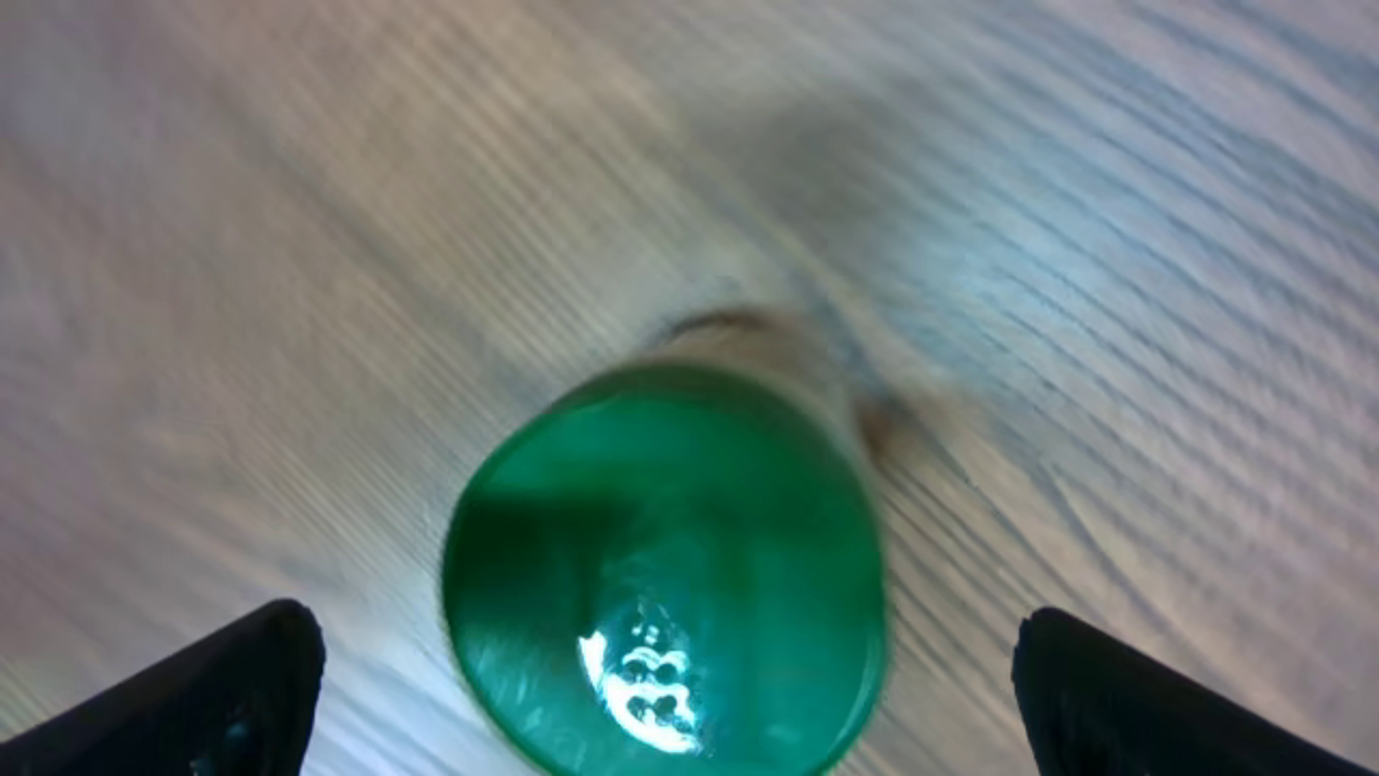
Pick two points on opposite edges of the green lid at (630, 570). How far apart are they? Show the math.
Real size ≈ 5.9 cm
Edges: (442, 570), (882, 570)
Apparent size = 882 - 442 = 440 px
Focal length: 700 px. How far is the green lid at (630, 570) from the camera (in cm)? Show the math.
Distance = focal length · real size / apparent size = 700 · 5.9 / 440 = 9.4 cm
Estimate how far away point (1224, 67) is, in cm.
14.3
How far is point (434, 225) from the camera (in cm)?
18.4
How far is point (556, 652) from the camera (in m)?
0.092
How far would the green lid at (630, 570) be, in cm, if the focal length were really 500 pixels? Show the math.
Distance = focal length · real size / apparent size = 500 · 5.9 / 440 = 6.7 cm
